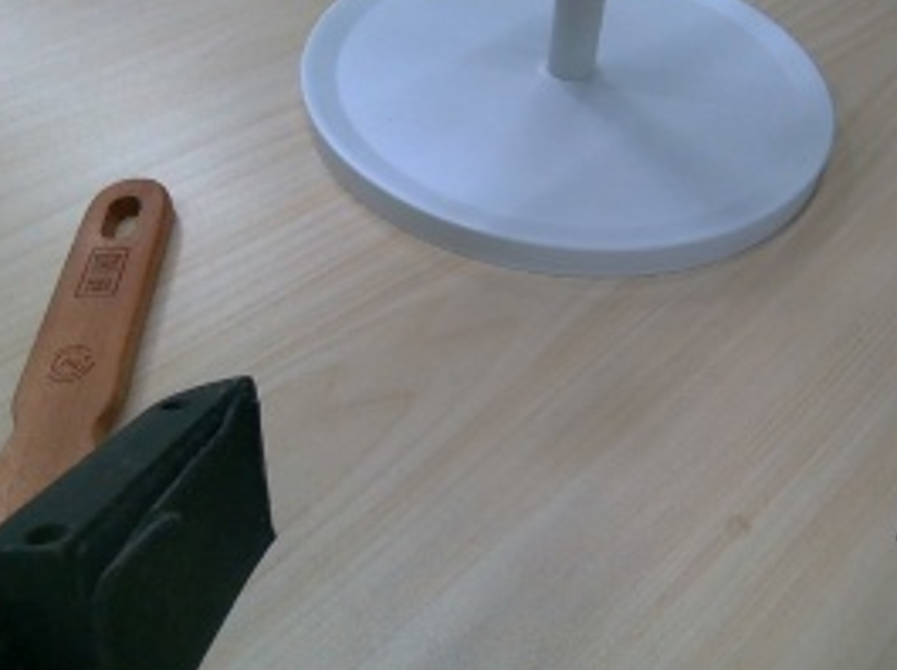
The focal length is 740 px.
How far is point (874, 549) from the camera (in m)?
0.19
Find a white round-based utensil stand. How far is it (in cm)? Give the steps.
Location: (580, 130)
Endpoints: (309, 115), (830, 115)
Size in pixels = 830 - 309 = 521 px
True size: about 19.8 cm
Depth = focal length * true size / size in pixels = 740 * 19.8 / 521 = 28.1 cm
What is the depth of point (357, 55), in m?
0.29
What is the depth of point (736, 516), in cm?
19.0
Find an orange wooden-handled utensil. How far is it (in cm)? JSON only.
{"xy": [72, 387], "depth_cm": 18.9}
